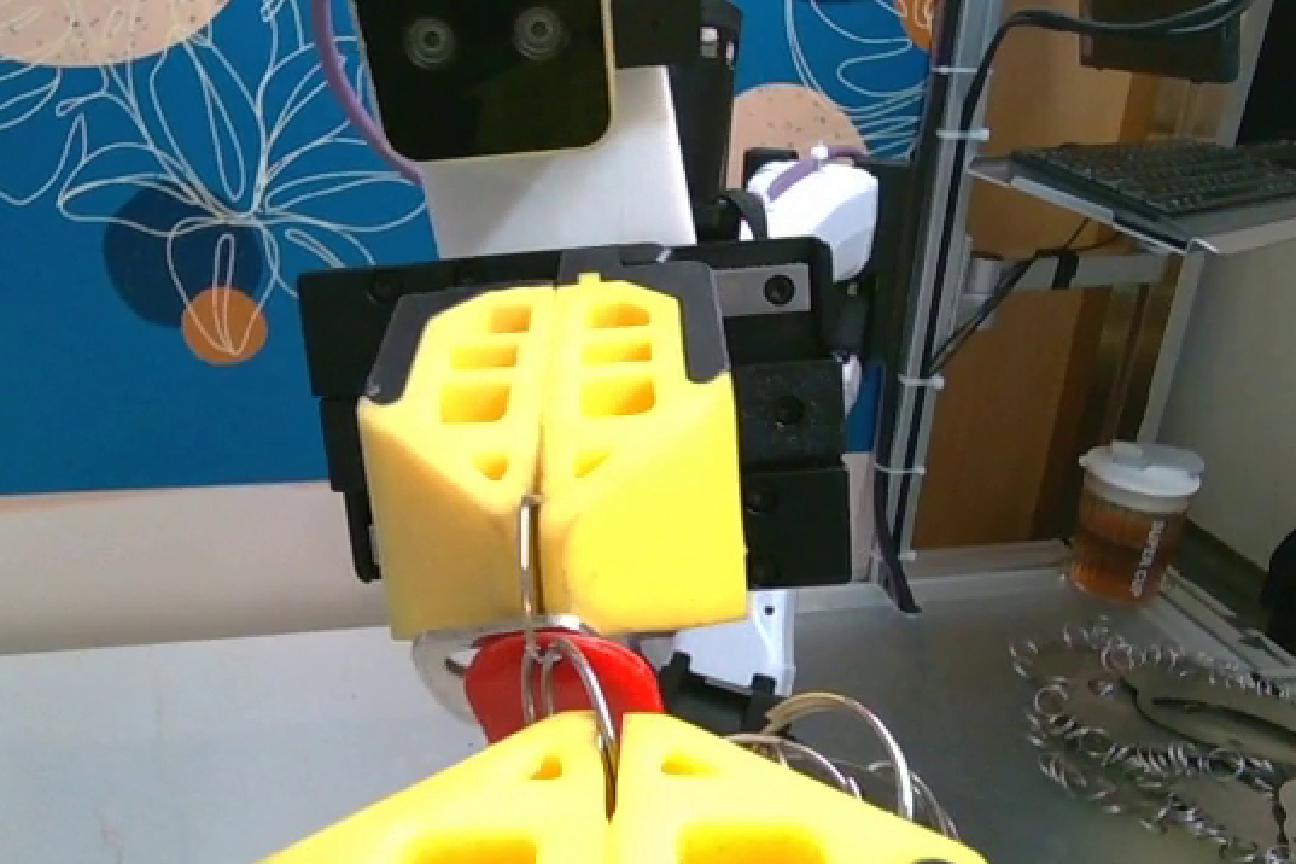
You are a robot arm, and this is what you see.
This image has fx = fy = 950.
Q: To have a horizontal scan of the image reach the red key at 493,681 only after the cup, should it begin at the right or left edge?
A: right
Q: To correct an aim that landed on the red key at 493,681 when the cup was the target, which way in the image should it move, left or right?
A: right
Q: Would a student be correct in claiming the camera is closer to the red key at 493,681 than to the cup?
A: yes
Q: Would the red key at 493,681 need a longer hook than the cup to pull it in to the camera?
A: no
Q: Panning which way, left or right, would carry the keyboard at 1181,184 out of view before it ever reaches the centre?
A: left
